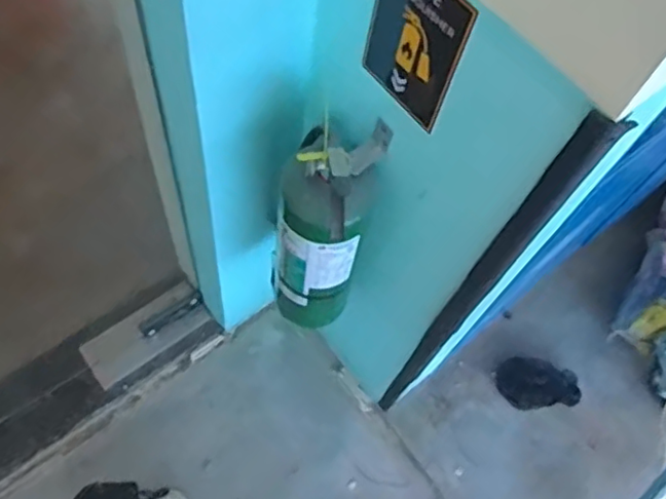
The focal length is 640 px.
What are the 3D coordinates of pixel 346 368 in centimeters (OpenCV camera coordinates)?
(3.2, 27.5, 150.2)

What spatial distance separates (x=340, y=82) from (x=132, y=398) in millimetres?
900

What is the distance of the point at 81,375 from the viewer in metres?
1.443

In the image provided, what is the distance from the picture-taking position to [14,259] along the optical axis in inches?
69.10

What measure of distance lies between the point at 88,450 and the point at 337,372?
0.565 m

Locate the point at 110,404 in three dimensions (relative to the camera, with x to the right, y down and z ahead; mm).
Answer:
(-492, 341, 1433)

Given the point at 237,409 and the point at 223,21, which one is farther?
the point at 237,409

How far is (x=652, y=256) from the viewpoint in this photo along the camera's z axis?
1602mm

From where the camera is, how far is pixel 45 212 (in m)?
1.765

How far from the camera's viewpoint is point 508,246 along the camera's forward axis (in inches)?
29.00

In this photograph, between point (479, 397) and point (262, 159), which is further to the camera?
point (479, 397)

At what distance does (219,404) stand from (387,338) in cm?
41.0

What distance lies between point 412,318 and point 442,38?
0.823m

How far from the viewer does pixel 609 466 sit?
1491mm

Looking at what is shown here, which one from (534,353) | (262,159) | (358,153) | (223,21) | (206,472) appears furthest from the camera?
(534,353)

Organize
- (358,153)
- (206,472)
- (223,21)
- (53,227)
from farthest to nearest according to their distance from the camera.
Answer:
(53,227), (206,472), (358,153), (223,21)

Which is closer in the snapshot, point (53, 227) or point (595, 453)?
point (595, 453)

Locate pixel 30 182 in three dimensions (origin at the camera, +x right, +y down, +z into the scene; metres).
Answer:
(-0.821, -0.183, 1.737)

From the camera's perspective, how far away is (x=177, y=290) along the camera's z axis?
1504 millimetres

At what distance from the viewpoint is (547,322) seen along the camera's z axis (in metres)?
1.635

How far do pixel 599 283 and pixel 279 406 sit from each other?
90.0 cm

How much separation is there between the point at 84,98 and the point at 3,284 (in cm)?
55.8

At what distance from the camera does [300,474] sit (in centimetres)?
141.4
